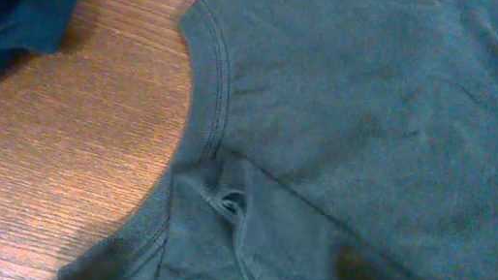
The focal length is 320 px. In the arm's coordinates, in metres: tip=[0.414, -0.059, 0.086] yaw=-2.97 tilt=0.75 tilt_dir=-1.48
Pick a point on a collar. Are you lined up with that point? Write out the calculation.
Collar: at (211, 93)
Where the gripper would land if it went straight down: (217, 245)
Error right in the picture ≈ -0.007 m
Error up in the picture ≈ 0.097 m
Picture right, in the arm's axes = (cos(yaw), sin(yaw)) = (cos(-2.97), sin(-2.97)) = (-0.985, -0.171)
Picture up, in the arm's axes = (-sin(yaw), cos(yaw)) = (0.171, -0.985)
Move = error right × picture right + error up × picture up = -0.007 × (-0.985, -0.171) + 0.097 × (0.171, -0.985) = (0.023, -0.094) m
New position = tip + move = (0.414, -0.059) + (0.023, -0.094) = (0.437, -0.153) m
Distance to move = √(0.023² + (-0.094)²) = 0.097 m
Lined up (within 0.02 m)? 0.097 ≥ 0.02, so no
